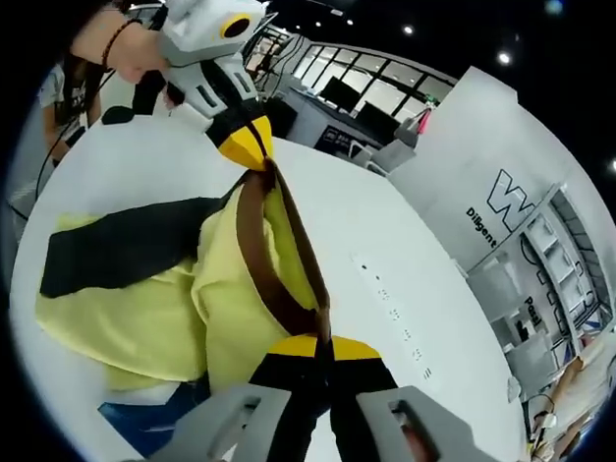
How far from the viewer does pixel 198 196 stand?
0.900 ft

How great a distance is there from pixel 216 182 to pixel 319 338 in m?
0.301

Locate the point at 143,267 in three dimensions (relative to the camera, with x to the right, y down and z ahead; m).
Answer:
(-0.155, 0.032, 0.147)

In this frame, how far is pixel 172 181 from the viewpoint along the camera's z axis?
0.264 m

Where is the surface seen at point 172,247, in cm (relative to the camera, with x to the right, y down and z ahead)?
(-13.8, 1.5, 17.8)

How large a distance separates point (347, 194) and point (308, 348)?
495 millimetres

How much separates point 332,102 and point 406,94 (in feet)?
5.120

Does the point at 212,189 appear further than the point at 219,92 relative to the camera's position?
Yes

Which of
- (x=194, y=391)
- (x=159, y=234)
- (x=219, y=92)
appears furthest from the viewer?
(x=159, y=234)

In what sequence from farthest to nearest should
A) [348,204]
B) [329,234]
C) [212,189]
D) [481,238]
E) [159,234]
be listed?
1. [481,238]
2. [348,204]
3. [329,234]
4. [212,189]
5. [159,234]

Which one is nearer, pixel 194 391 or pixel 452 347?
pixel 194 391

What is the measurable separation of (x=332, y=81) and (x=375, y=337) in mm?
2867

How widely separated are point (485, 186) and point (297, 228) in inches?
100.03

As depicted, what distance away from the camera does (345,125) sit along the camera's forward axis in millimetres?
1946

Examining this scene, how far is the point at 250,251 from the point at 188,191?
0.205m

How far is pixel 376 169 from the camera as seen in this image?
1780 millimetres

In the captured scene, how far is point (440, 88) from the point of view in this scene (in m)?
2.266

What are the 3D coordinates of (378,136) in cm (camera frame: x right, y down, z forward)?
(98.3, -136.3, 261.5)

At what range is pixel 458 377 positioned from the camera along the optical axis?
25.5 centimetres

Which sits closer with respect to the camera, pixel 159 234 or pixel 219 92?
pixel 219 92

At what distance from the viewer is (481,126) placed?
5.022 feet

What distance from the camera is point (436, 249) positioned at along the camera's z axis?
26.11 inches

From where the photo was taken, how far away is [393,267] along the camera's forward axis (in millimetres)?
405
